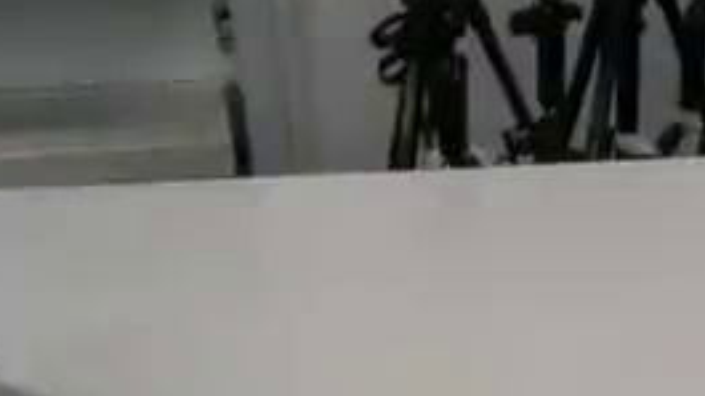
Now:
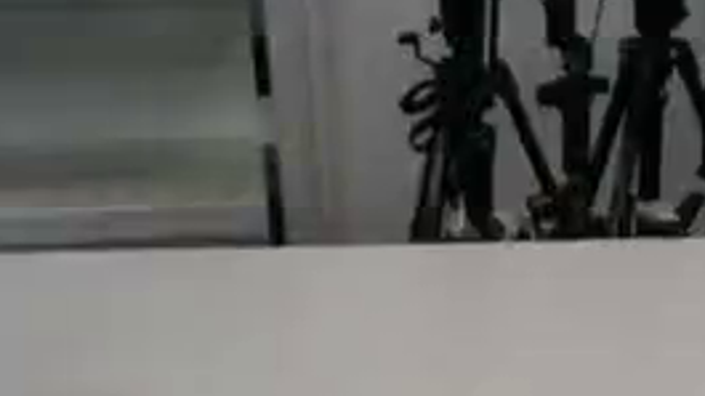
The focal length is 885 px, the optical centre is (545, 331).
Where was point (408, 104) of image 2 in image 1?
[377, 39]
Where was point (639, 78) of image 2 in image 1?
[615, 5]
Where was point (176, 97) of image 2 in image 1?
[135, 37]
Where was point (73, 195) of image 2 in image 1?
[30, 141]
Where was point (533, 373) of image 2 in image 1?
[513, 299]
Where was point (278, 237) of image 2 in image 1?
[245, 177]
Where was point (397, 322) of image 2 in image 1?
[370, 253]
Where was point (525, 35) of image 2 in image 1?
out of view
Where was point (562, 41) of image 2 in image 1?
out of view
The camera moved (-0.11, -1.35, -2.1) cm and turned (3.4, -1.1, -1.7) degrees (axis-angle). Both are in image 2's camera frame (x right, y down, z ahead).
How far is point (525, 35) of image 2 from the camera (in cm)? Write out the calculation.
In image 1: out of view, so can't triangulate
Depth ≈ 159.3 cm
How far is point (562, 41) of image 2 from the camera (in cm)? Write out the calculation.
In image 1: out of view, so can't triangulate
Depth ≈ 118.5 cm
